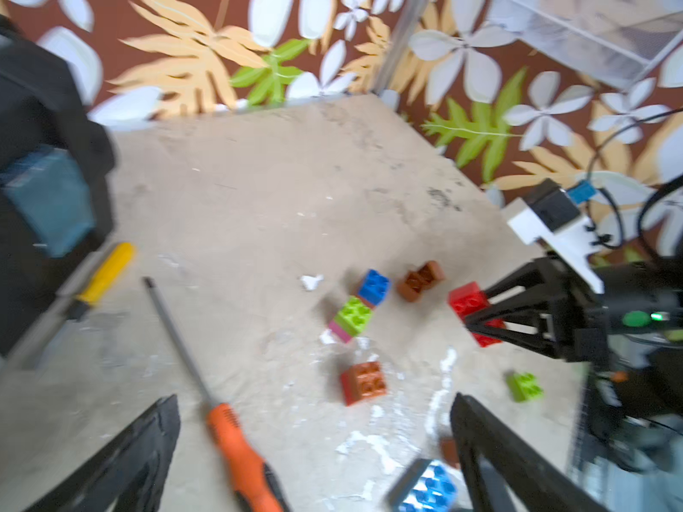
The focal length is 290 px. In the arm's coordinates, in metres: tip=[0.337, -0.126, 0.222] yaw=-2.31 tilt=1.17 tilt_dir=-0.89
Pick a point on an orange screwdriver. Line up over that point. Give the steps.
Orange screwdriver: pixel (255, 484)
Going straight down, the gripper lands at: (243, 463)
Gap right in the picture: about 0.010 m
Gap up in the picture: about -0.012 m
Picture right, in the arm's axes = (cos(yaw), sin(yaw)) = (cos(-2.31), sin(-2.31)) = (-0.674, -0.739)
Picture up, in the arm's axes = (-sin(yaw), cos(yaw)) = (0.739, -0.674)
Move = gap right * picture right + gap up * picture up = 0.010 * (-0.674, -0.739) + (-0.012) * (0.739, -0.674) = (-0.016, 0.001) m
Goal = tip + move = (0.337, -0.126) + (-0.016, 0.001) = (0.321, -0.125) m
Length of the move = sqrt((-0.016)^2 + 0.001^2) = 0.016 m
Lined up already (within 0.02 m)? 0.016 < 0.02, so yes
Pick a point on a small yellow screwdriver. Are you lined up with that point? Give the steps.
Small yellow screwdriver: pixel (104, 278)
Going straight down, the gripper lands at: (243, 463)
Gap right in the picture: about -0.156 m
Gap up in the picture: about 0.138 m
Picture right, in the arm's axes = (cos(yaw), sin(yaw)) = (cos(-2.31), sin(-2.31)) = (-0.674, -0.739)
Picture up, in the arm's axes = (-sin(yaw), cos(yaw)) = (0.739, -0.674)
Move = gap right * picture right + gap up * picture up = -0.156 * (-0.674, -0.739) + 0.138 * (0.739, -0.674) = (0.207, 0.022) m
Goal = tip + move = (0.337, -0.126) + (0.207, 0.022) = (0.544, -0.104) m
Length of the move = sqrt(0.207^2 + 0.022^2) = 0.208 m
Lined up (within 0.02 m)? 0.208 >= 0.02, so no
